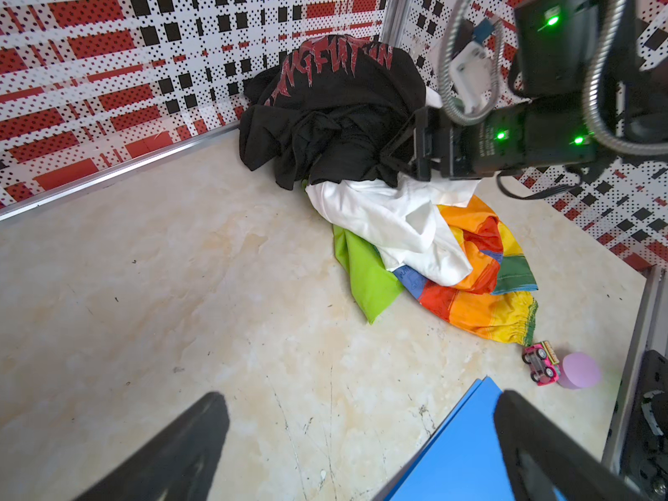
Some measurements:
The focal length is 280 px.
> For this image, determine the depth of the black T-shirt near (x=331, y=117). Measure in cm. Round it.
About 38 centimetres.
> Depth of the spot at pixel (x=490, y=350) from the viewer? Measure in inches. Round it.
About 15 inches.
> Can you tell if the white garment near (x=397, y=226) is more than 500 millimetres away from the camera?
Nope.
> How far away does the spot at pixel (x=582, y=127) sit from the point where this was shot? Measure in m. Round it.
About 0.20 metres.
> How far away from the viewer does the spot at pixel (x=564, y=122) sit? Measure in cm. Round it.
About 20 centimetres.
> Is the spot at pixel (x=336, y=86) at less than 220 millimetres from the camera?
Nope.
